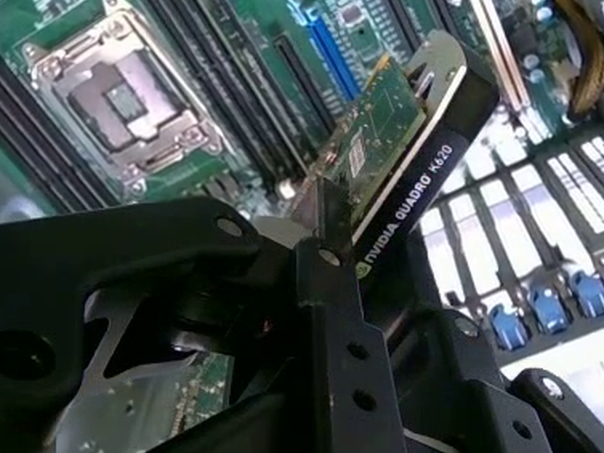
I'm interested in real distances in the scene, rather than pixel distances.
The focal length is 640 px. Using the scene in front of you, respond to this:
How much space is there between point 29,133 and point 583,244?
0.31 metres

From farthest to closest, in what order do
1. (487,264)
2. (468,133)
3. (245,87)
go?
(245,87) → (487,264) → (468,133)

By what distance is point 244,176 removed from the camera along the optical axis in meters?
0.39

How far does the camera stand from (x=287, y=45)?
1.112ft

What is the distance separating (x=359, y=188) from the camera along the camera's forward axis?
0.478 feet

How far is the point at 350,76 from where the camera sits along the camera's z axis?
35.0cm

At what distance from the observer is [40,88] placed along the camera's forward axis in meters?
0.36

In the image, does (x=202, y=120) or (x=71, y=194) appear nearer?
(x=202, y=120)

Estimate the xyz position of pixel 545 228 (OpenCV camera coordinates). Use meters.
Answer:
(0.124, 0.001, 0.315)

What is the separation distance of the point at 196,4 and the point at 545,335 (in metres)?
0.24

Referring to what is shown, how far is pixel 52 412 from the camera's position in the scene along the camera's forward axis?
71mm

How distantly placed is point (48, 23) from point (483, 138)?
9.73 inches

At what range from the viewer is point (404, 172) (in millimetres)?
134

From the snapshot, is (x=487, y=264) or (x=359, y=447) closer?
(x=359, y=447)

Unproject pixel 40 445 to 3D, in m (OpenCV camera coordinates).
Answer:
(-0.030, 0.025, 0.073)

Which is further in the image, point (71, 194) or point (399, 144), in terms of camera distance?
point (71, 194)

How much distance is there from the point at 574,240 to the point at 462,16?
13.2 cm

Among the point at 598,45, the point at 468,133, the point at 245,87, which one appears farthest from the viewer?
the point at 245,87

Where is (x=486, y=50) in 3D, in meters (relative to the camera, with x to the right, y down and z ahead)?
(0.100, -0.095, 0.342)

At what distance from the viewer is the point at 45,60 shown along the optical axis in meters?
0.35

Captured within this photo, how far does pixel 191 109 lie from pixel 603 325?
0.792ft

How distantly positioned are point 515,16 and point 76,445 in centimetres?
32.9

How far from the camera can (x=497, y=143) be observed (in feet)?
1.21
